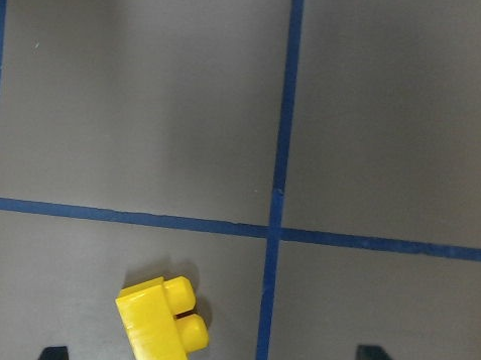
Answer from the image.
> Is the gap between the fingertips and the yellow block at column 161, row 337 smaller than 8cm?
no
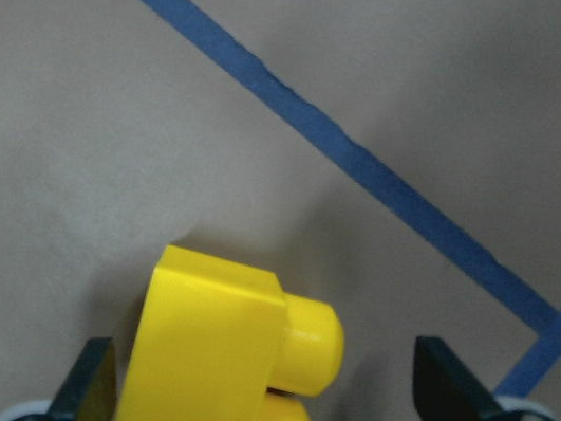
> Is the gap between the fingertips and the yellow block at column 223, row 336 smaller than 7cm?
yes
